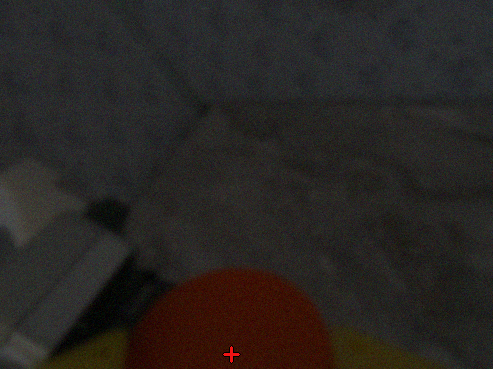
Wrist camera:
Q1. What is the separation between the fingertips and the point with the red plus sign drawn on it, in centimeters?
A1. 1.7

